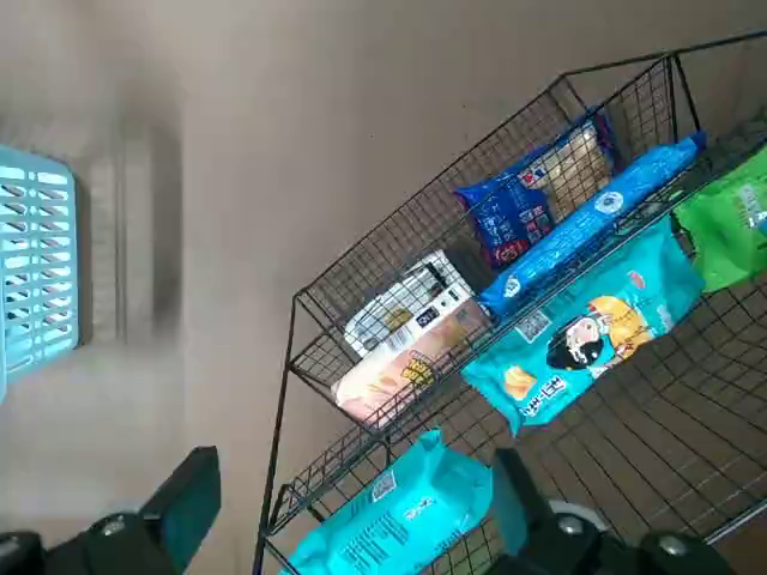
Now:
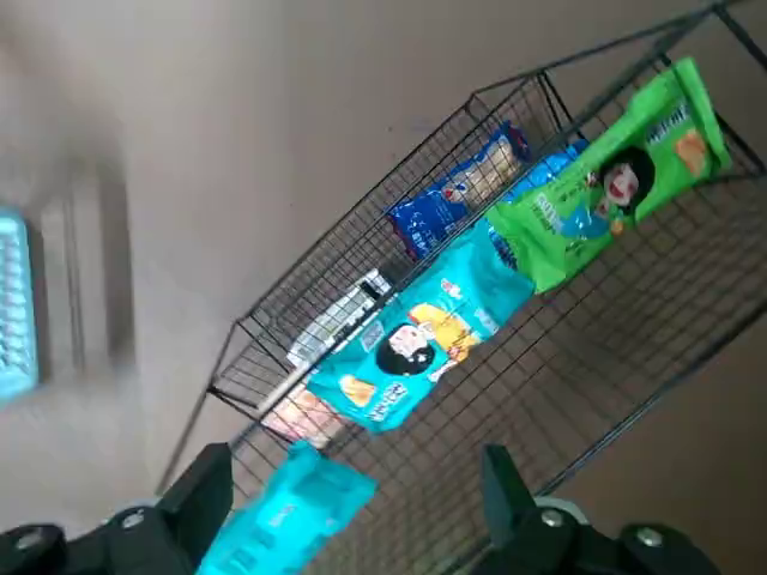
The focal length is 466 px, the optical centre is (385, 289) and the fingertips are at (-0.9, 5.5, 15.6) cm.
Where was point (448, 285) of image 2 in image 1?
[637, 278]
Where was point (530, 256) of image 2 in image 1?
[706, 252]
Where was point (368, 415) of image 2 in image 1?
[523, 409]
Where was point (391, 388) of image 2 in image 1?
[549, 382]
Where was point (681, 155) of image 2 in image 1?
out of view
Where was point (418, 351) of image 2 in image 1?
[588, 345]
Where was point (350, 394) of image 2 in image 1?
[510, 386]
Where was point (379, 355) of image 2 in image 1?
[550, 347]
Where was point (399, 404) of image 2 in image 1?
[554, 399]
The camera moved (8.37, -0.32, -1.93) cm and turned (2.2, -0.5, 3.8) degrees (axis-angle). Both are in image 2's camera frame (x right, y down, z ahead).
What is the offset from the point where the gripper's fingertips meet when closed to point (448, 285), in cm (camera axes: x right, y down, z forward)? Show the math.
Same point in image 1: (637, 278)
Lens distortion: small
With the camera's turn undone = (637, 278) rotated by (-2.2, 0.5, -3.8) degrees = (641, 279)
Parallax in x = 641 - 448 = 193 px
Pixels from centre = 641 - 385 = 256 px
Depth = (focal length × move right - pixels from centre × move ahead) / parallax = (466 × 8.37 - 256 × (-1.93)) / 193 = (3900.42 - (-494.08)) / 193 = 4394.5 / 193 = 22.8 cm
Right of the camera = (x - centre x) × depth / focal length = (448 - 385) × 22.8 / 466 = 3.1 cm
Down from the camera = (y - centre y) × depth / focal length = (285 - 289) × 22.8 / 466 = -0.2 cm
Offset = (right, down, depth) - fingertips = (3.1, -0.2, 22.8) - (-0.9, 5.5, 15.6) = (4.0, -5.7, 7.2) cm
Between the fingers? no
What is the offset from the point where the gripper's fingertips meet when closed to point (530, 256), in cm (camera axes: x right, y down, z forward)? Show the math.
Same point in image 1: (706, 252)
Lens distortion: small
With the camera's turn undone = (706, 252) rotated by (-2.2, 0.5, -3.8) degrees = (708, 248)
Parallax in x = 708 - 530 = 178 px
Pixels from centre = 708 - 385 = 323 px
Depth = (focal length × move right - pixels from centre × move ahead) / parallax = (466 × 8.37 - 323 × (-1.93)) / 178 = (3900.42 - (-623.39)) / 178 = 4523.81 / 178 = 25.4 cm
Right of the camera = (x - centre x) × depth / focal length = (530 - 385) × 25.4 / 466 = 7.9 cm
Down from the camera = (y - centre y) × depth / focal length = (256 - 289) × 25.4 / 466 = -1.8 cm
Offset = (right, down, depth) - fingertips = (7.9, -1.8, 25.4) - (-0.9, 5.5, 15.6) = (8.8, -7.3, 9.8) cm
Between the fingers? no
